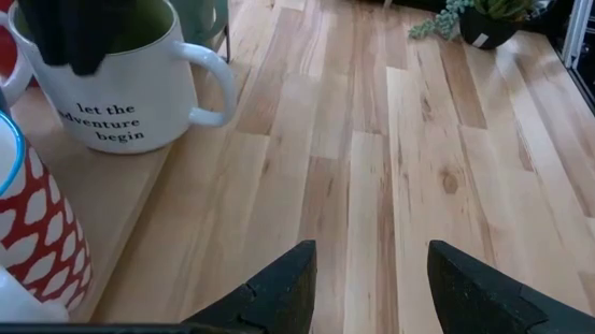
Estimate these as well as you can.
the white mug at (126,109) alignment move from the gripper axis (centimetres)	16 left and 3 up
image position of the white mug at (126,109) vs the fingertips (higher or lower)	higher
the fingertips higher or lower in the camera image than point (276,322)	higher
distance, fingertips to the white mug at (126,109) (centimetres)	22
